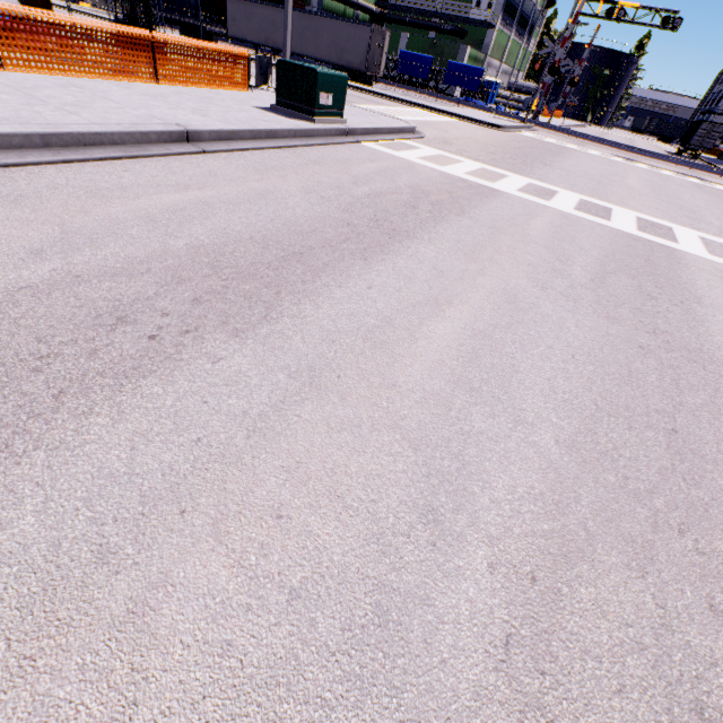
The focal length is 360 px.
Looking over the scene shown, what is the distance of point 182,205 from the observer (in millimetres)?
4402

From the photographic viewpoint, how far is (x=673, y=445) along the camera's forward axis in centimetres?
270

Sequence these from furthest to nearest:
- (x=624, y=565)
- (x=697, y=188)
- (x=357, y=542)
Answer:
(x=697, y=188) → (x=624, y=565) → (x=357, y=542)

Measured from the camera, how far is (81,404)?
2018 millimetres

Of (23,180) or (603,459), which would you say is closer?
(603,459)

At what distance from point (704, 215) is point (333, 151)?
1203cm

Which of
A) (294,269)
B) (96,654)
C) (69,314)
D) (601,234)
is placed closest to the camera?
(96,654)

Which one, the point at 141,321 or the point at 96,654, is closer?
the point at 96,654

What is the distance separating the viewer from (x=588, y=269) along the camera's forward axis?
5391mm

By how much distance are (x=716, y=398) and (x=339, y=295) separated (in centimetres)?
360

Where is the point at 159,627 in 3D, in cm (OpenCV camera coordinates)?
(-76, 100, 135)

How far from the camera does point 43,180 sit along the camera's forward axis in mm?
4203

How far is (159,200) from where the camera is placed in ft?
14.4

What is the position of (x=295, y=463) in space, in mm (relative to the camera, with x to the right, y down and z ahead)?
(-363, 562, 1986)

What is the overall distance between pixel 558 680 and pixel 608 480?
127 centimetres

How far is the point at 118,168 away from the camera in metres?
4.93

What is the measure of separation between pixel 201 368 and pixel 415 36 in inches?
2314

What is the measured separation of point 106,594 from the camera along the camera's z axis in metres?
1.40

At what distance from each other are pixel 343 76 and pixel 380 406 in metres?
10.5

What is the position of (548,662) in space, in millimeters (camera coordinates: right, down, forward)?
(775, 1248, 1499)

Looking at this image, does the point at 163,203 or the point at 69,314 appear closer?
the point at 69,314

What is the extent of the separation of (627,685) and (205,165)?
716 cm

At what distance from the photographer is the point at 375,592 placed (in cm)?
158
